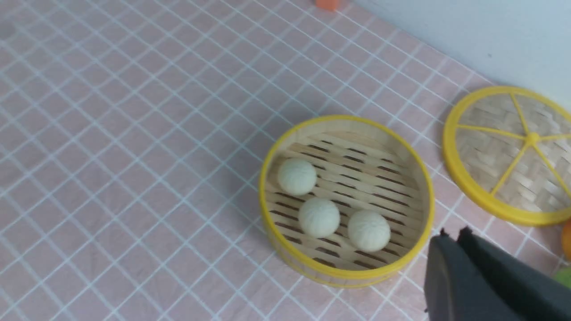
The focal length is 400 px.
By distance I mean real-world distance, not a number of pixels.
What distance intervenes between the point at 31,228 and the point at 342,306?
17.12 inches

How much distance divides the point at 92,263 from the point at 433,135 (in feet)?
1.70

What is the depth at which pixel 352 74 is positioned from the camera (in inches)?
26.63

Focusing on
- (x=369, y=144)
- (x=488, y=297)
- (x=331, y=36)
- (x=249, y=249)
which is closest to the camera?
(x=488, y=297)

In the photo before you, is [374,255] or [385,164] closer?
[374,255]

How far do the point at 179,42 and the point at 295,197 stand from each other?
0.37 metres

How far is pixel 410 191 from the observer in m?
0.55

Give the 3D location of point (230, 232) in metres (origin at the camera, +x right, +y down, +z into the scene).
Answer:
(-0.087, 0.088, 0.555)

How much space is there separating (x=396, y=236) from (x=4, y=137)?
0.60m

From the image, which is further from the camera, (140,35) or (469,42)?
(140,35)

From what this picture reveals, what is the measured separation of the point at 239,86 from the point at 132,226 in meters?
0.28

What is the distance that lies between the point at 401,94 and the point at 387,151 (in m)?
0.13

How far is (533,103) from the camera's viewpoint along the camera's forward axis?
24.21 inches

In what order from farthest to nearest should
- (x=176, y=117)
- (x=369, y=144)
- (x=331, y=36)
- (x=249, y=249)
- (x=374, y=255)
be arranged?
(x=331, y=36), (x=176, y=117), (x=369, y=144), (x=249, y=249), (x=374, y=255)

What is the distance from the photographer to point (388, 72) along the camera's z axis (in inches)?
26.63

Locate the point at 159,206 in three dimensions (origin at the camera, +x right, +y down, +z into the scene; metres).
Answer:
(-0.191, 0.054, 0.574)

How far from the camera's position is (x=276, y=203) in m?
0.55

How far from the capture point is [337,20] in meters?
0.73

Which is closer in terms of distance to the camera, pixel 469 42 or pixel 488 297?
pixel 488 297

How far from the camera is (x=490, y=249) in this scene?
0.09 metres

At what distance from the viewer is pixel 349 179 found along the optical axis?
559 mm

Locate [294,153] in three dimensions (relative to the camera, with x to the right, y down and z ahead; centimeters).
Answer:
(0.0, -2.1, 56.6)

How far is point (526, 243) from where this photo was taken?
54.3 centimetres
